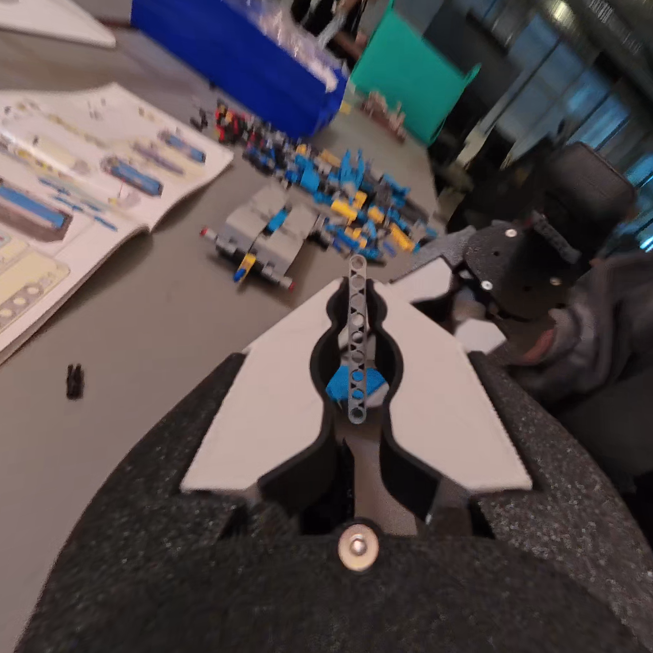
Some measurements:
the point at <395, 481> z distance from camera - 7.4 cm
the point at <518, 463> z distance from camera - 6.5 cm
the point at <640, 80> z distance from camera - 416.8 cm
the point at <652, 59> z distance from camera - 384.6 cm
